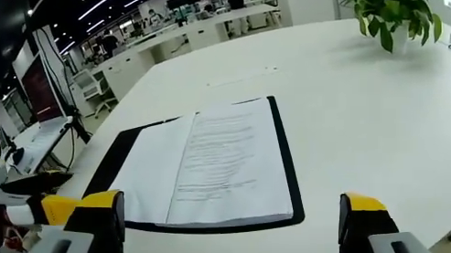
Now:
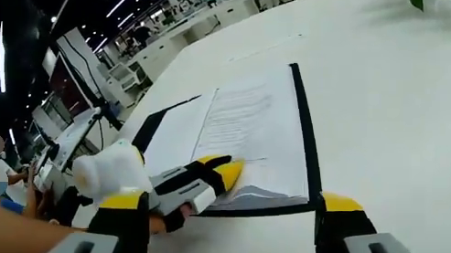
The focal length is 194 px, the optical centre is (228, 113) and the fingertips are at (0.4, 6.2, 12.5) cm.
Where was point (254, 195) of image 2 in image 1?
[238, 213]
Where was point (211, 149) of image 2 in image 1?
[194, 171]
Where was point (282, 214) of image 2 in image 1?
[266, 229]
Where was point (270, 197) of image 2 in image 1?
[254, 215]
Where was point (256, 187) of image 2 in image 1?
[240, 206]
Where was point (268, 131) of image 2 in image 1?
[250, 158]
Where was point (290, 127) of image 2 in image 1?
[271, 154]
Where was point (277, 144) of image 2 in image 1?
[259, 169]
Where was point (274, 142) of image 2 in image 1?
[256, 167]
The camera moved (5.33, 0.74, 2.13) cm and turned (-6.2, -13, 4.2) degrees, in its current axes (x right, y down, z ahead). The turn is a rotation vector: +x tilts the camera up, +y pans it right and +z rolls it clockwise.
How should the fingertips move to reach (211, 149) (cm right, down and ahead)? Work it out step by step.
In image 1: (194, 171)
Lens distortion: small
Without the rotation = (194, 171) rotated by (6.2, 13, -4.2) degrees = (242, 149)
Disparity in x = 242 - 211 = 31 px
Pixels from centre = 242 - 228 = 14 px
Depth = (focal length * move right - pixels from centre * move ahead) / disparity = (194 * 5.33 - 14 * 2.13) / 31 = (1034.02 - 29.82) / 31 = 1004.2 / 31 = 32.4 cm
Right of the camera = (x - centre x) * depth / focal length = (211 - 228) * 32.4 / 194 = -2.8 cm
Down from the camera = (y - centre y) * depth / focal length = (149 - 113) * 32.4 / 194 = 6.0 cm
From the fingertips = (right, down, depth) - fingertips = (-2.8, 6.0, 32.4) - (0.4, 6.2, 12.5) = (-3.2, -0.2, 19.9) cm
Between the fingers? no
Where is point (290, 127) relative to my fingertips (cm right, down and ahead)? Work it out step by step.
In image 1: (271, 154)
Lens distortion: small
Without the rotation = (271, 154) rotated by (6.2, 13, -4.2) degrees = (322, 130)
Disparity in x = 322 - 290 = 32 px
Pixels from centre = 322 - 228 = 94 px
Depth = (focal length * move right - pixels from centre * move ahead) / disparity = (194 * 5.33 - 94 * 2.13) / 32 = (1034.02 - 200.22) / 32 = 833.8 / 32 = 26.1 cm
Right of the camera: about 8.7 cm
Down from the camera: about 1.9 cm
From the fingertips = (right, down, depth) - fingertips = (8.7, 1.9, 26.1) - (0.4, 6.2, 12.5) = (8.3, -4.3, 13.6) cm
Between the fingers? no
